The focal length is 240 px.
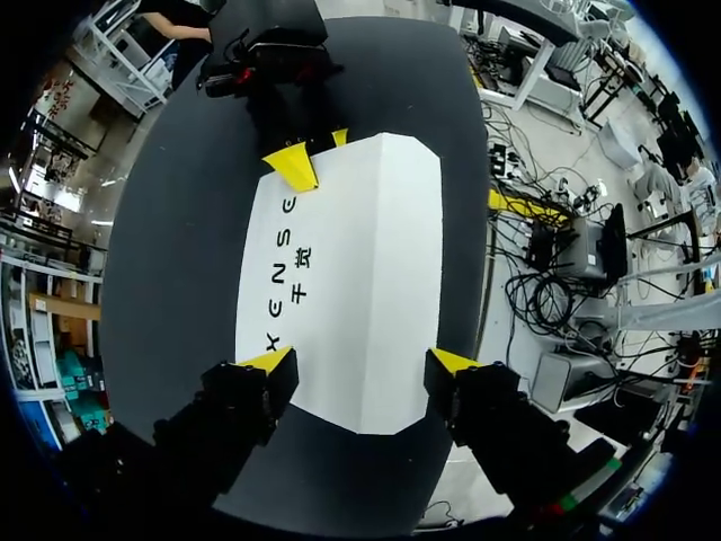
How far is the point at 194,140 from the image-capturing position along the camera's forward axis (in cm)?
28.8

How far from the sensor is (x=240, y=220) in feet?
0.820

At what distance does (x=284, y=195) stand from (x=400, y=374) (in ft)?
0.509

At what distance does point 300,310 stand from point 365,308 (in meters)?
0.049

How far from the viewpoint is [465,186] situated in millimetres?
231

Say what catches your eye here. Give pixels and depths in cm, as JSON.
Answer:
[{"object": "printed lid", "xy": [348, 283], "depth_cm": 12.9}]

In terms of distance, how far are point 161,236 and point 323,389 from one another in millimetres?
336

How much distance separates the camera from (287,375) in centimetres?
9.8

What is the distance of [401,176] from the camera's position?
0.134 m

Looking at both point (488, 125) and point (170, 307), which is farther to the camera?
point (488, 125)

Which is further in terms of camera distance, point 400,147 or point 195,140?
point 195,140

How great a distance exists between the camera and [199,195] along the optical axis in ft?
0.869

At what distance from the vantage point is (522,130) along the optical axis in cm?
102.9

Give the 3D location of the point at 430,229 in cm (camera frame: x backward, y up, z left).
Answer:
(-13.7, 2.1, -4.1)

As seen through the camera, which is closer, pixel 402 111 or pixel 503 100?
pixel 402 111

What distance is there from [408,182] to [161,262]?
34.8cm

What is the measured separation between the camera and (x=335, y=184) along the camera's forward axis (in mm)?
149

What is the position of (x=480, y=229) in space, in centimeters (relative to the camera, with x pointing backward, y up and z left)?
(-22.3, 3.7, -12.1)
